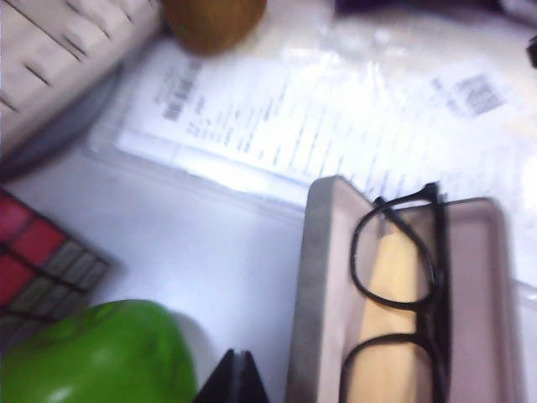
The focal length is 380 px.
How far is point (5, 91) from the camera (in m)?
0.215
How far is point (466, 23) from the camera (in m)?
0.297
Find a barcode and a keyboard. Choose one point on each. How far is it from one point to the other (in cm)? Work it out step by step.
Barcode: pixel (480, 96), depth ≈ 27.2 cm
Keyboard: pixel (60, 44), depth ≈ 23.3 cm
Offset in the image plane ≈ 27.7 cm
Depth offset = 27.2 − 23.3 = 3.9 cm
Distance = √(offset in the image plane² + depth offset²) = √(27.7² + 3.9²) = 28.0 cm
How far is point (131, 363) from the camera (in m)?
0.141
